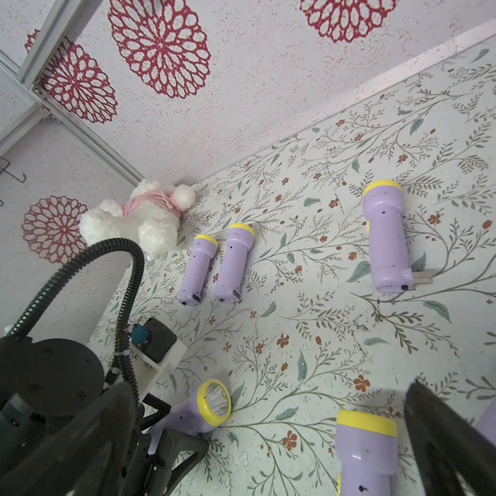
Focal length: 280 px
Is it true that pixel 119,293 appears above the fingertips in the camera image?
Yes
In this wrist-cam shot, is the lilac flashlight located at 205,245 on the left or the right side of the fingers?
Left
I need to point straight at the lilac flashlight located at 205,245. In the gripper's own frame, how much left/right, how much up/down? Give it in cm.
Left: 12.2 centimeters, down: 14.3 centimeters
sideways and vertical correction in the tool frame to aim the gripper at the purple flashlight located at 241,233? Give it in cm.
Left: 5.0 centimeters, down: 10.3 centimeters
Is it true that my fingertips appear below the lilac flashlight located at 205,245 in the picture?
Yes
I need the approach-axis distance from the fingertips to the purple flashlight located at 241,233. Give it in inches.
About 13.9 inches
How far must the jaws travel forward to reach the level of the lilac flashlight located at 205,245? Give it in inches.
About 15.4 inches
